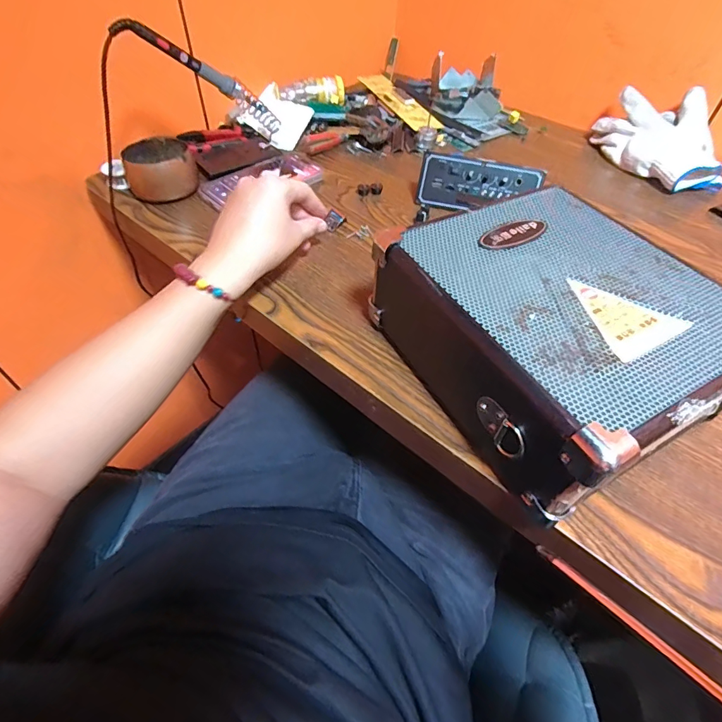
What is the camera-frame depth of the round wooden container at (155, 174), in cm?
55.0
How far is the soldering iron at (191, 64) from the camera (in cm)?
51.8
